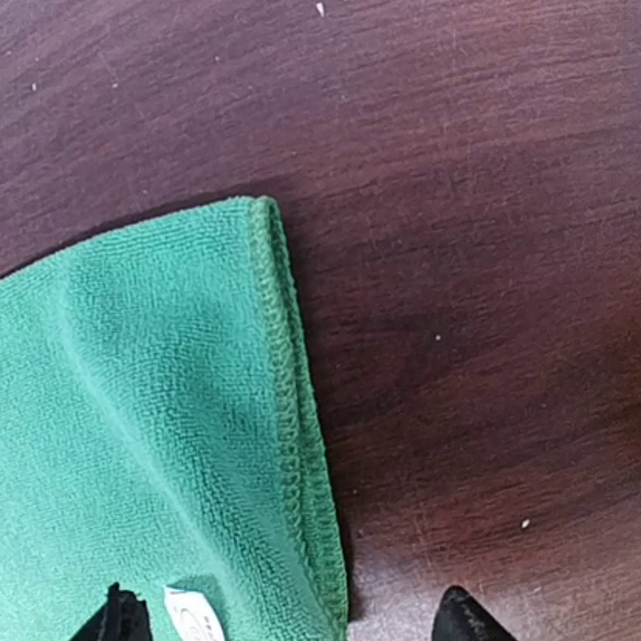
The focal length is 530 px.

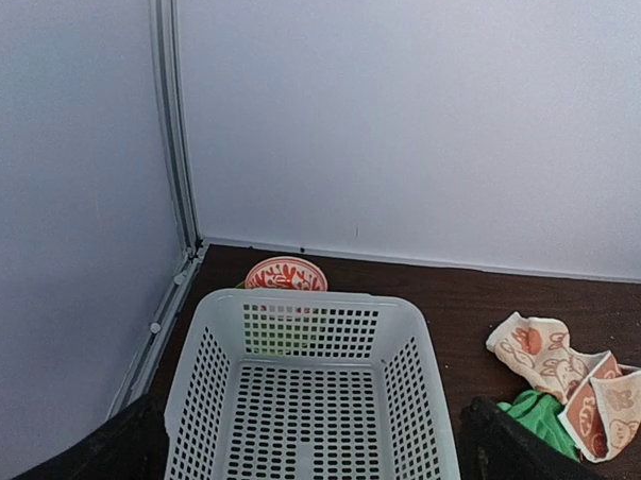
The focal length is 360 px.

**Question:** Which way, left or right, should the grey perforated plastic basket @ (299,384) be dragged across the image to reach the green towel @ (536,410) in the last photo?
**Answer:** Right.

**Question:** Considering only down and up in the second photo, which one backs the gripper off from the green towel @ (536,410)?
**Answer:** Up.

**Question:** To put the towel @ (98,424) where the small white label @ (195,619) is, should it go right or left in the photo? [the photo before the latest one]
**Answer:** Right.

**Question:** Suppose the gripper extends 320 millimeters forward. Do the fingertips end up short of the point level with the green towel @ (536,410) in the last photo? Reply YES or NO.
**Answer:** NO.

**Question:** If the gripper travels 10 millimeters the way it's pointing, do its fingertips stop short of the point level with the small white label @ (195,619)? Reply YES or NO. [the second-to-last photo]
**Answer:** YES.

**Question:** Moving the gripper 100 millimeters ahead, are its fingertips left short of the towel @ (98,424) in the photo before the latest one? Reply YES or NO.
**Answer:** NO.

